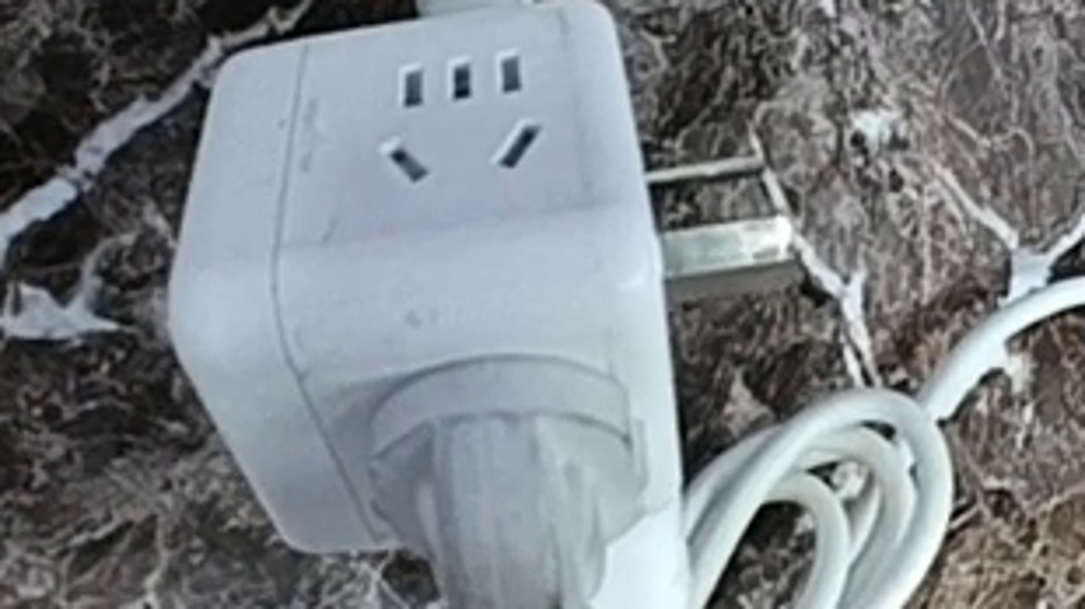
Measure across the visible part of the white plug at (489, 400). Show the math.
Real size ≈ 5.3 cm
Edges: (223, 430), (669, 381)
Apparent size = √((669 - 223)² + (430 - 381)²) = 449 px
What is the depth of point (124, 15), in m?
0.197
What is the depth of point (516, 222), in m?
0.132
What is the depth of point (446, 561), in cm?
12.3
